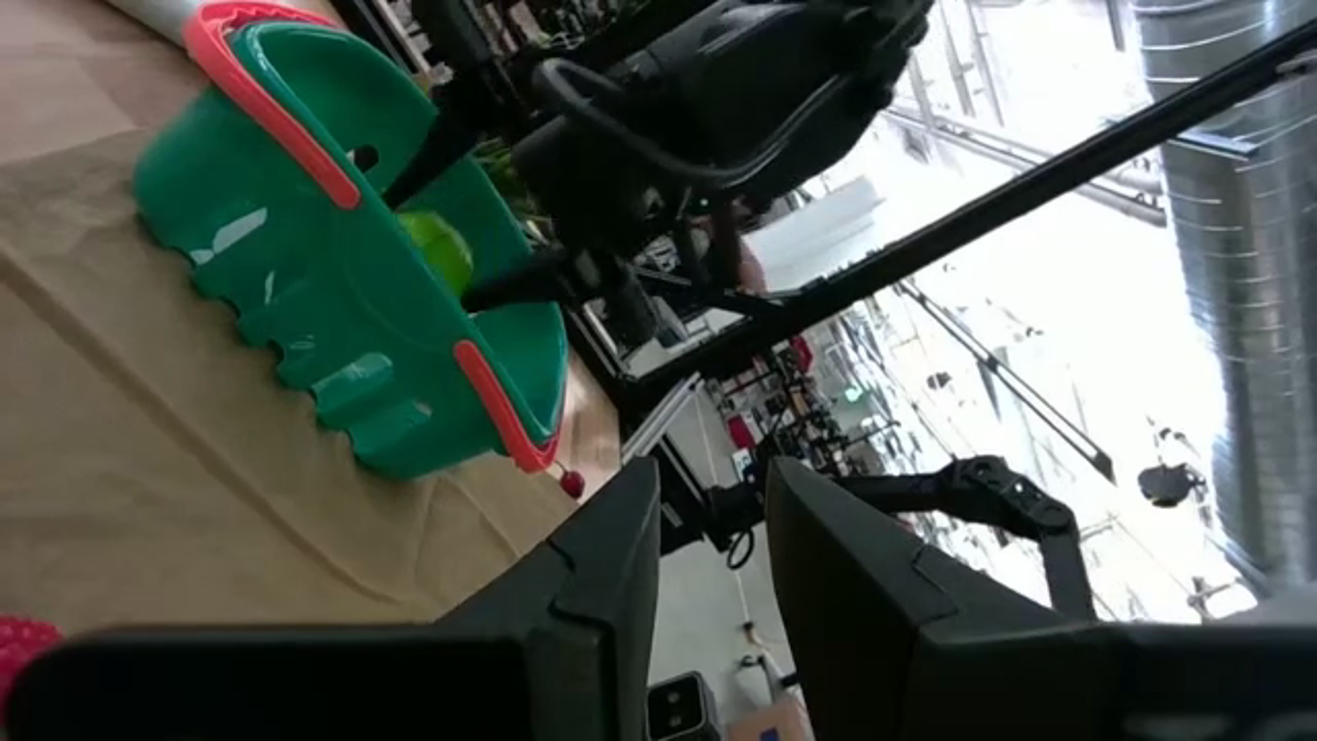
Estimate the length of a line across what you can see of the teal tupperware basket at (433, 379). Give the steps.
Actual size ≈ 20.1 cm
Opposite edges: (214, 85), (553, 458)
Apparent size = √((553 − 214)² + (458 − 85)²) = 504 px
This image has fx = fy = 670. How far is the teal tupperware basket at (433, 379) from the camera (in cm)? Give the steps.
Distance = focal length × actual size ÷ apparent size = 670 × 20.1 ÷ 504 = 26.7 cm
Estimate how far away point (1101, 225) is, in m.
3.316
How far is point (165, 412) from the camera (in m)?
0.243
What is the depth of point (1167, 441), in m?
3.359
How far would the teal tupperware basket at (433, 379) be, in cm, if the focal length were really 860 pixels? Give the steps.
Distance = focal length × actual size ÷ apparent size = 860 × 20.1 ÷ 504 = 34.3 cm
